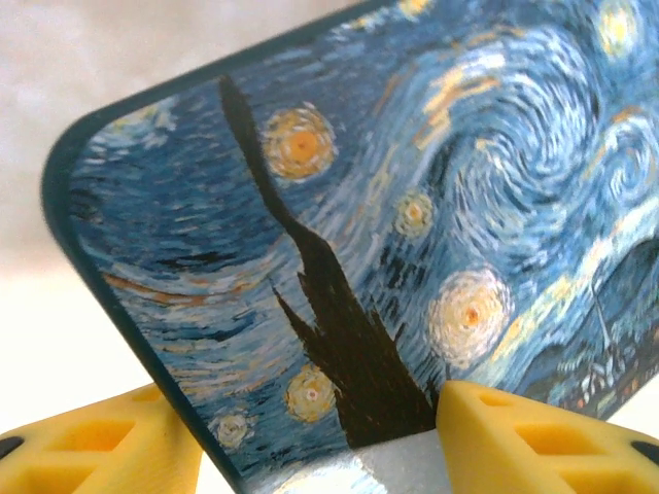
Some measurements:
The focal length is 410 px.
Nearer to camera: pixel (602, 414), or pixel (473, 226)? Answer in a sentence.
Answer: Of pixel (602, 414) and pixel (473, 226), the shallower in depth is pixel (473, 226).
Nearer to camera: pixel (56, 129), or the box at (412, 206)? Answer in a sentence.
Answer: Of pixel (56, 129) and the box at (412, 206), the shallower in depth is the box at (412, 206).
Range to pixel (446, 144), in centimeters? Roughly is fine. Answer in a sentence.
Answer: The camera depth at pixel (446, 144) is 8 centimeters.
